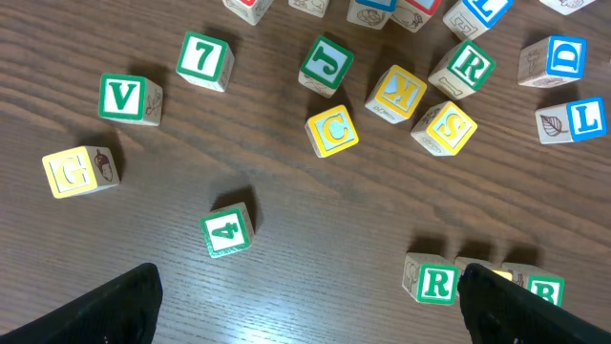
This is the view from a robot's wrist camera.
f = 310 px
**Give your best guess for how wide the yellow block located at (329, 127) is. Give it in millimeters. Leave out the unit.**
32

